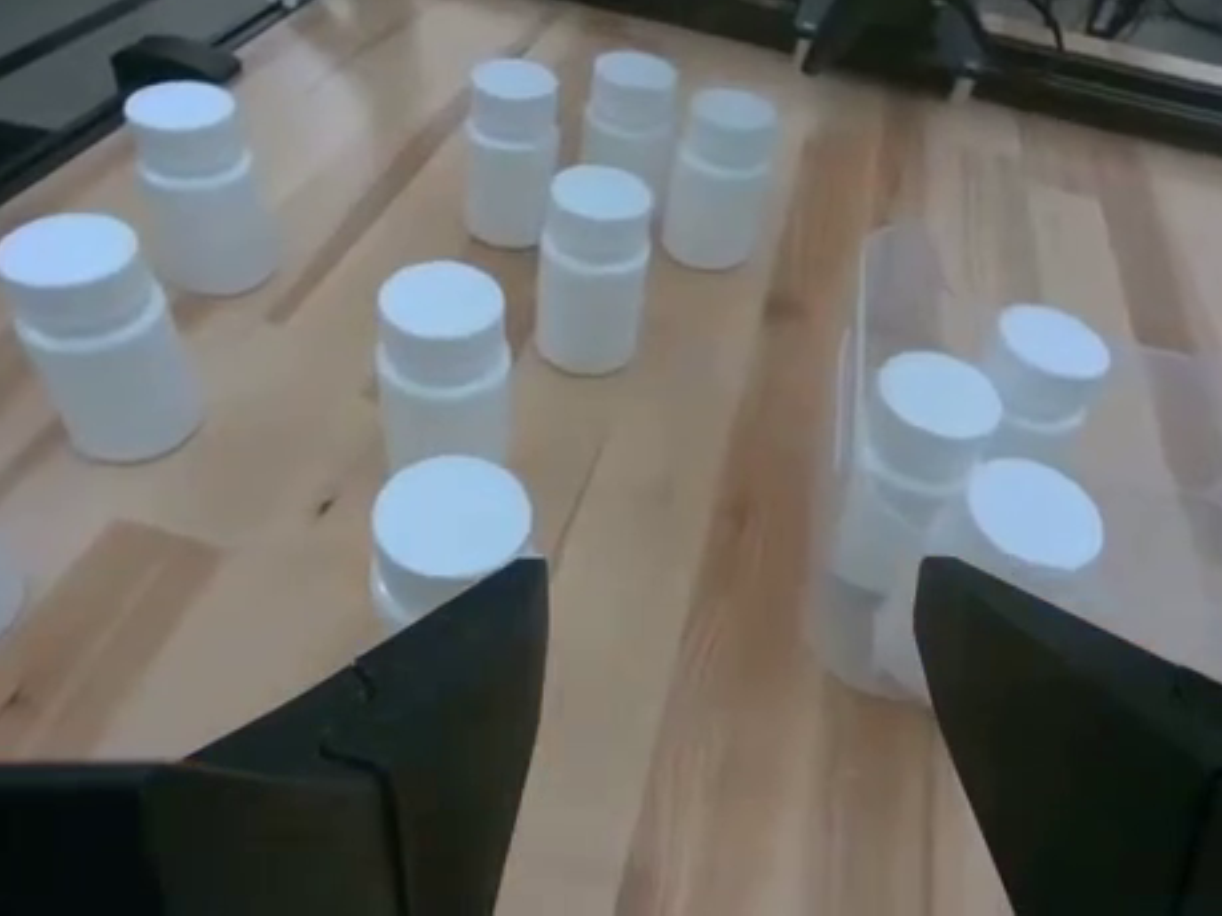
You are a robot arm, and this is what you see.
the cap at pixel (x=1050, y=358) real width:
32 millimetres
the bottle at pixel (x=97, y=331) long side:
77 millimetres
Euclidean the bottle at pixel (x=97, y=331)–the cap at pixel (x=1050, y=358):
278 millimetres
